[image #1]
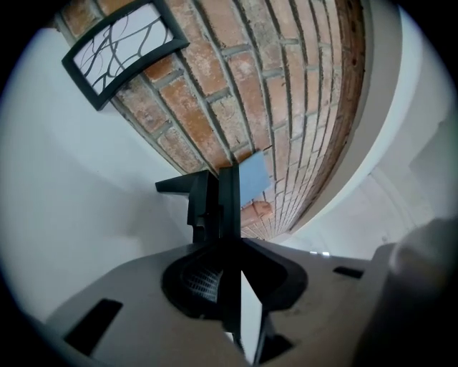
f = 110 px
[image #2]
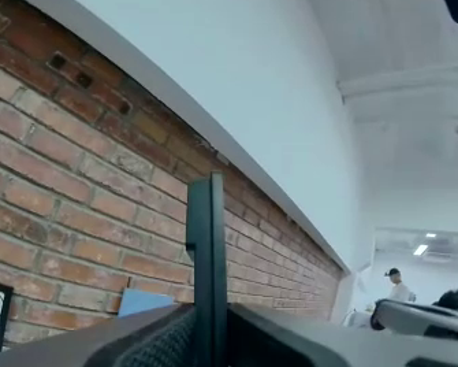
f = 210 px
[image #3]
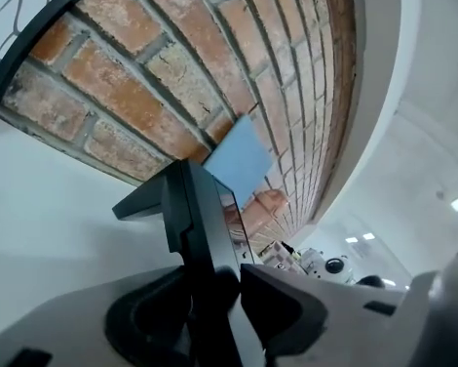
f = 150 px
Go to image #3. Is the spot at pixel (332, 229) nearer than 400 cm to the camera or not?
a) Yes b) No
a
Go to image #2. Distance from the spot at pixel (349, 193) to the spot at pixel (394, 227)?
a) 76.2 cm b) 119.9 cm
b
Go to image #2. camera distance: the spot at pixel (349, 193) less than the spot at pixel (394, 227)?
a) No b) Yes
b
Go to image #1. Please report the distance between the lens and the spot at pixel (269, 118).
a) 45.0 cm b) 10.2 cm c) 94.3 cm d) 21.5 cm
d
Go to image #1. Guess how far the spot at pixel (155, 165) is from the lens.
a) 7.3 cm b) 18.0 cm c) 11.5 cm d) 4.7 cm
b
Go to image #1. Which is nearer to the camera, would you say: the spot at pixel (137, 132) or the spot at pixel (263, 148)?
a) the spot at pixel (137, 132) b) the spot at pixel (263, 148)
a
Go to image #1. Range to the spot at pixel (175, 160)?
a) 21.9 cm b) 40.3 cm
a
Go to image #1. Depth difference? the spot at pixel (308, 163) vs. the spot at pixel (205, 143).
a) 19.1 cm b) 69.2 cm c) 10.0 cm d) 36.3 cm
a
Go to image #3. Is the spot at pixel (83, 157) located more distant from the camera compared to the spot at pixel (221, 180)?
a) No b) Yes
a
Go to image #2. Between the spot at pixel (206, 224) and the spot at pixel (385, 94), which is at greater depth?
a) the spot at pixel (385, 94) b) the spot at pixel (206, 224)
a
